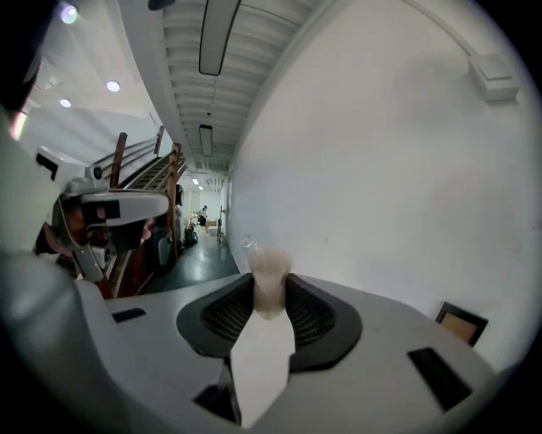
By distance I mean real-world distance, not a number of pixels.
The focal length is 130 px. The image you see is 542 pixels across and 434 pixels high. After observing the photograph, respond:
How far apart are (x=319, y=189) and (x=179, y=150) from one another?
2.914 meters

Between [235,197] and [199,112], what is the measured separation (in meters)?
1.545

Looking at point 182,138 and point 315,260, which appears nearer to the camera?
point 315,260

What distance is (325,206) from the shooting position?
423 mm

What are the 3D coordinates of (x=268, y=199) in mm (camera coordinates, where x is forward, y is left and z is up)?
(888, 20, 102)

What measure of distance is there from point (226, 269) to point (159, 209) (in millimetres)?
2335

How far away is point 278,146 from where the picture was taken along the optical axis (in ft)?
2.489

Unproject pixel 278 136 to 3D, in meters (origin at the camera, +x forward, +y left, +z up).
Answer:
(0.753, -0.042, 0.498)

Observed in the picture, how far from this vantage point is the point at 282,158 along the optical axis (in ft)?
2.325

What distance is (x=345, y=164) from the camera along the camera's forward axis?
1.128 feet

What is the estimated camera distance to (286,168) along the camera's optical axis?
0.665 metres

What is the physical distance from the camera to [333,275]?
0.379m

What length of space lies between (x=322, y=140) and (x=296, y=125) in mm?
233

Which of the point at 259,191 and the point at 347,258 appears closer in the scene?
the point at 347,258

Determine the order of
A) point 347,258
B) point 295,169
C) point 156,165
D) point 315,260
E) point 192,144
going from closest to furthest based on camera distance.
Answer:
point 347,258 < point 315,260 < point 295,169 < point 156,165 < point 192,144

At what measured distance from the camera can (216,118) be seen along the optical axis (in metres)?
1.742

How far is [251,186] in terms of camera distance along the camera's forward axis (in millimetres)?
1315

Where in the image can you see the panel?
[461,322]
